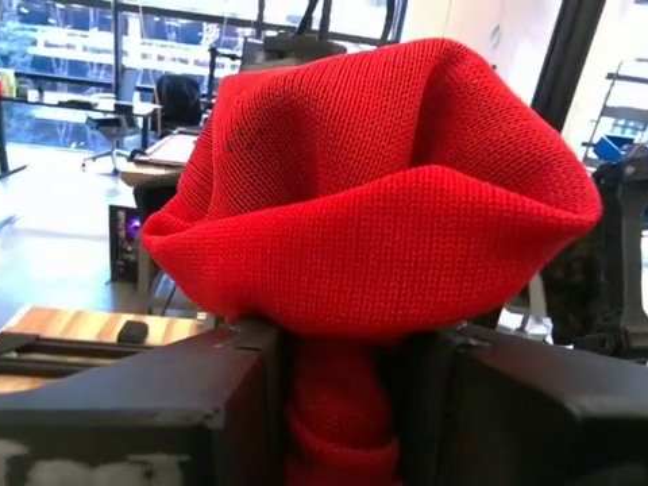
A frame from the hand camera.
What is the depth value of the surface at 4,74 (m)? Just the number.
3.48
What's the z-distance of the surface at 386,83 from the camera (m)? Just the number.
0.08
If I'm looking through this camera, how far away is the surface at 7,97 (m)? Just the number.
3.51
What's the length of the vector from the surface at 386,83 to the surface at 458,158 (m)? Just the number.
0.02
